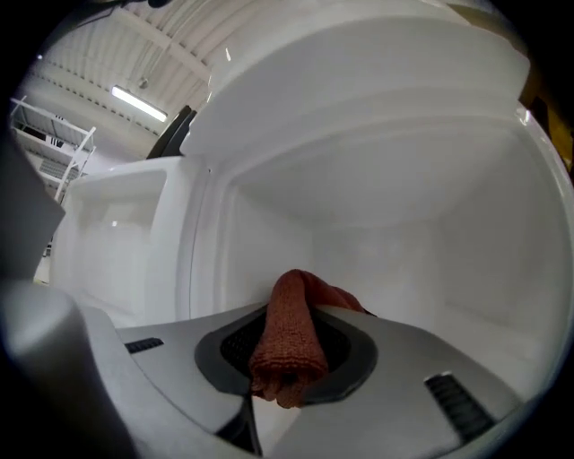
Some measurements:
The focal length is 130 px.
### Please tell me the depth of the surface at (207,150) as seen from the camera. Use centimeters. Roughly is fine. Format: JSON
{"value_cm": 9}

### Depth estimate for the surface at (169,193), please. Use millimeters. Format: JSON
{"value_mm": 88}

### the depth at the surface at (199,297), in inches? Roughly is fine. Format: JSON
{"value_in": 3}

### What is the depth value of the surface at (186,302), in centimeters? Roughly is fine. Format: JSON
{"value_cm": 7}

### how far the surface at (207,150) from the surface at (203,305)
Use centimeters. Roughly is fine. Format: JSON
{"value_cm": 12}

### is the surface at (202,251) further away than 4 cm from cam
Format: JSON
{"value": true}

